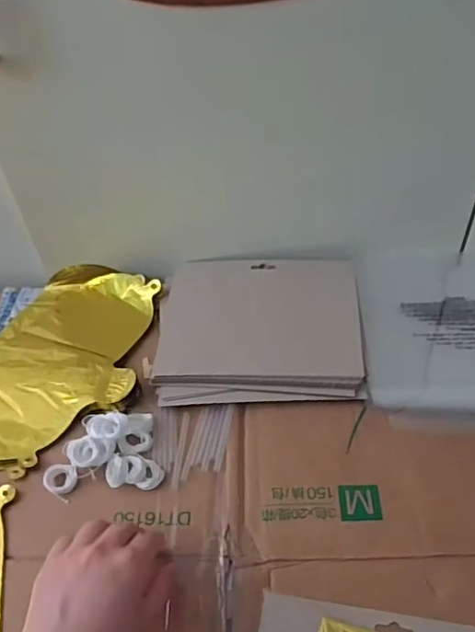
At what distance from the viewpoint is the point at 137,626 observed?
1.053 feet

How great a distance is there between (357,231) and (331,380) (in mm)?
258

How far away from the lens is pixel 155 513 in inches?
17.41

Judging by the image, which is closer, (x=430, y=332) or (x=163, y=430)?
(x=163, y=430)

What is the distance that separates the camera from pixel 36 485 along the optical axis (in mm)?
470

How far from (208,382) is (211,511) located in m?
0.13

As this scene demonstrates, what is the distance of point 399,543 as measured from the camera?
41.0 centimetres

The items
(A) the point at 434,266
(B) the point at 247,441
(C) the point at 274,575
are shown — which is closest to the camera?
(C) the point at 274,575

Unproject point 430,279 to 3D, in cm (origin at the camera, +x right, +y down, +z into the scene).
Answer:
(22.9, -3.9, 68.5)

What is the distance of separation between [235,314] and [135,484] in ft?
0.66

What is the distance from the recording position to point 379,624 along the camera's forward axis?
365mm

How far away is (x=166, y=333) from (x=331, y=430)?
192 millimetres

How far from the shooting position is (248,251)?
745mm

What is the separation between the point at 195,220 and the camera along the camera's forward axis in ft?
2.39

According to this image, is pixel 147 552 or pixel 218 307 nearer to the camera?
pixel 147 552

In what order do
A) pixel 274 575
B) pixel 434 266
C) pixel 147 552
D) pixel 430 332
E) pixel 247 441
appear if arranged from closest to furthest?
pixel 147 552, pixel 274 575, pixel 247 441, pixel 430 332, pixel 434 266

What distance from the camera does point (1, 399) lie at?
1.755 feet

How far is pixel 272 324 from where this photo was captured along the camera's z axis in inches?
22.18

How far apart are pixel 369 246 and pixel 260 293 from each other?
0.631ft

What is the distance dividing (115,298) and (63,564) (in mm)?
351

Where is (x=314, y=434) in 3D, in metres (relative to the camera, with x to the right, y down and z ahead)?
(0.069, 0.107, 0.491)

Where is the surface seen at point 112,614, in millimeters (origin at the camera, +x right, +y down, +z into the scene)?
(-77, 181, 313)

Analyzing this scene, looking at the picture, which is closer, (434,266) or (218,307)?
(218,307)
